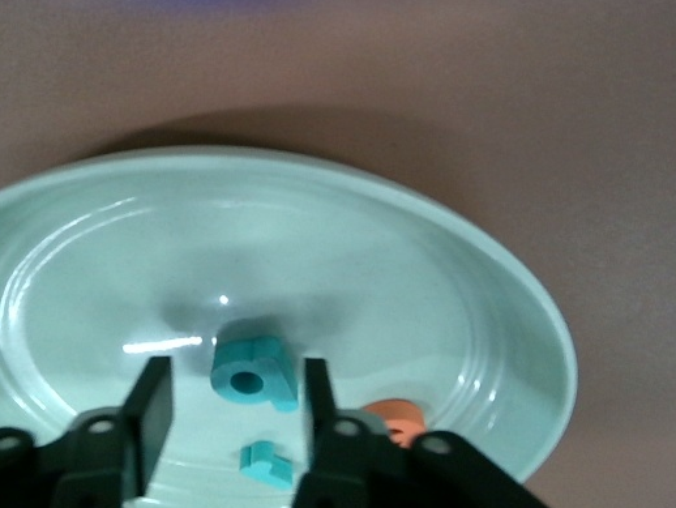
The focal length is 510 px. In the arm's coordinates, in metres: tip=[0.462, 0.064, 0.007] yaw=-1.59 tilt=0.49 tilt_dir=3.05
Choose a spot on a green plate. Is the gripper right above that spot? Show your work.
Green plate: pixel (9, 267)
Going straight down, the gripper lands at: (239, 387)
Error right in the image ≈ -0.061 m
Error up in the image ≈ 0.050 m
Image right, in the arm's axes = (cos(yaw), sin(yaw)) = (cos(-1.59), sin(-1.59)) = (-0.019, -1.000)
Image up, in the arm's axes = (-sin(yaw), cos(yaw)) = (1.000, -0.019)
Move = error right * image right + error up * image up = -0.061 * (-0.019, -1.000) + 0.050 * (1.000, -0.019) = (0.051, 0.060) m
New position = tip + move = (0.462, 0.064) + (0.051, 0.060) = (0.513, 0.124) m
Distance to move = sqrt(0.051^2 + 0.060^2) = 0.079 m
Lined up (within 0.02 m)? 0.079 >= 0.02, so no
